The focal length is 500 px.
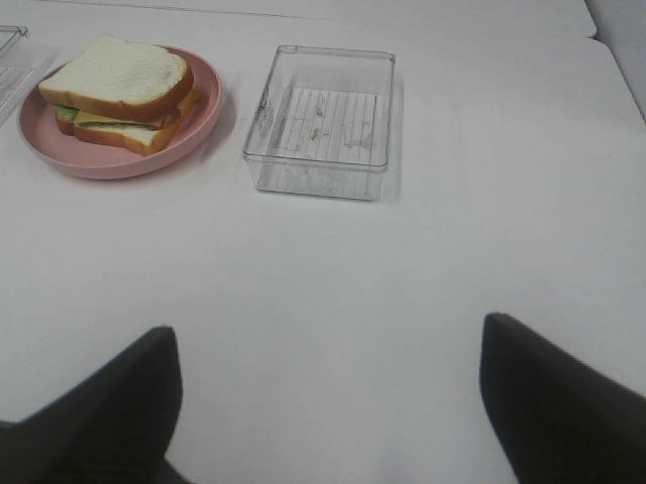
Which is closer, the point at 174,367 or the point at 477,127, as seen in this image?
the point at 174,367

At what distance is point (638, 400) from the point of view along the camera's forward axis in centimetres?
8.1

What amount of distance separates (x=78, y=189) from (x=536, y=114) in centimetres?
48.6

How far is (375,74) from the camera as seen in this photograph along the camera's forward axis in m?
0.573

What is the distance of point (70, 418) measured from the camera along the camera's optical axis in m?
0.079

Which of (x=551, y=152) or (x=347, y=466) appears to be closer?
(x=347, y=466)

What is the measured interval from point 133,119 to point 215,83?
10.6 centimetres

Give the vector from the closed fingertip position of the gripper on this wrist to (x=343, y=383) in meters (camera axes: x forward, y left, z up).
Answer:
(0.242, -0.014, -0.083)

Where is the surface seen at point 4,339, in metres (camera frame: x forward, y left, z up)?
(0.385, 0.241, -0.087)

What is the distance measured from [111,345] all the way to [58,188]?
0.191 meters

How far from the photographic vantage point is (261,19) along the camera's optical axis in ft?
2.282

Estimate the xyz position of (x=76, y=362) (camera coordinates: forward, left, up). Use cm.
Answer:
(37.3, 18.1, -10.2)

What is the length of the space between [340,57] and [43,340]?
40.3 centimetres

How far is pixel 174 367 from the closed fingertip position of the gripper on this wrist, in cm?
3.4

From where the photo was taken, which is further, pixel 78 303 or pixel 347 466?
pixel 78 303

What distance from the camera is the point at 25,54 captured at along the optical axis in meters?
0.638

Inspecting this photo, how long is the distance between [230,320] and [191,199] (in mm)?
141

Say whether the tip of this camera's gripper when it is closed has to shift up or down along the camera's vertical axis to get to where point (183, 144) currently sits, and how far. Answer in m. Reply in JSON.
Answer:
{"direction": "up", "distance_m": 0.108}

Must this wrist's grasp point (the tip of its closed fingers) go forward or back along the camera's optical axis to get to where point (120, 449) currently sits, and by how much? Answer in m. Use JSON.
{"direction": "back", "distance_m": 0.033}

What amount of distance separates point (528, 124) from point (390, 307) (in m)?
0.287

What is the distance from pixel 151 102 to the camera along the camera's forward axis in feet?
1.614

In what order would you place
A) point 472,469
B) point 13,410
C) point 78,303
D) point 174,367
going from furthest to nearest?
point 78,303
point 13,410
point 472,469
point 174,367

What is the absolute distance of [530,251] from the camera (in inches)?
17.35

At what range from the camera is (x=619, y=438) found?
2.74 inches

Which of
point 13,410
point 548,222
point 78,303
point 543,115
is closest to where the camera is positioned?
point 13,410

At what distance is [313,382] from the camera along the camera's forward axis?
1.190 feet

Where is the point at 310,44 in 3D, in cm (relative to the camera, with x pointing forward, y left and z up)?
(65.6, 1.7, 23.2)
